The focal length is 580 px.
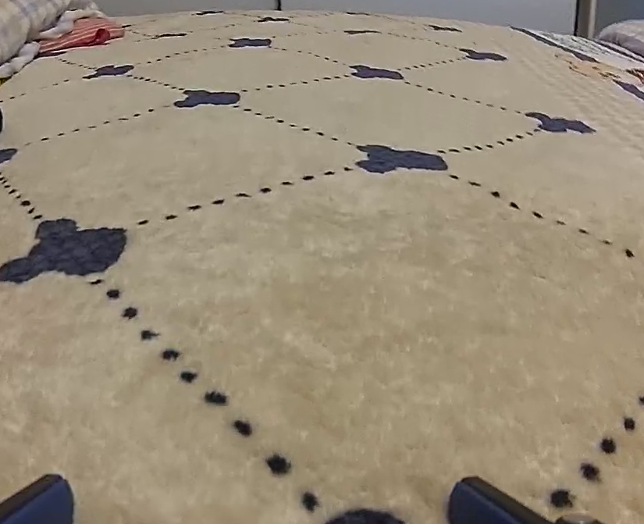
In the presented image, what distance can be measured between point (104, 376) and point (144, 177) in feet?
0.593

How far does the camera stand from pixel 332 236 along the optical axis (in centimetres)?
26.0

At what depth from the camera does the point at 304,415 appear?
0.163 metres

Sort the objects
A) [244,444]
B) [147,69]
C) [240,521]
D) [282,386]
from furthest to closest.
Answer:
[147,69], [282,386], [244,444], [240,521]

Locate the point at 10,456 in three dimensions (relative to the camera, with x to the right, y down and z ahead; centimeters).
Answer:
(-8.8, 5.3, 14.1)

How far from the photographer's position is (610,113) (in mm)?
528

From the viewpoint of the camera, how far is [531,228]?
11.05 inches

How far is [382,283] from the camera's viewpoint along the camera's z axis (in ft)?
0.745

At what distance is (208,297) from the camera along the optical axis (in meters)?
0.213

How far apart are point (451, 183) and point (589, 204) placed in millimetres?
84

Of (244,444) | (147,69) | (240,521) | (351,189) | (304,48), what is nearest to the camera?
(240,521)

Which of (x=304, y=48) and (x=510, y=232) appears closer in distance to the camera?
(x=510, y=232)

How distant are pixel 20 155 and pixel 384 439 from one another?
0.357m

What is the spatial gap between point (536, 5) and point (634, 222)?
1.469 metres

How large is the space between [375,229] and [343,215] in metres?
0.020

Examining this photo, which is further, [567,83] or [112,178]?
[567,83]

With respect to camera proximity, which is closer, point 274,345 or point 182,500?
point 182,500

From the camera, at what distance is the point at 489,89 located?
1.877ft

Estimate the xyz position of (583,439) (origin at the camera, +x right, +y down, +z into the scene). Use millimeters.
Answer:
(82, 52, 162)

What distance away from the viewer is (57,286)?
22.1 cm

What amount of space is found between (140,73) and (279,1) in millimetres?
1069

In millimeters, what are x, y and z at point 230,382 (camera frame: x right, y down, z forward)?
(-28, 36, 172)

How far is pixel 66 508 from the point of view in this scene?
0.385 ft
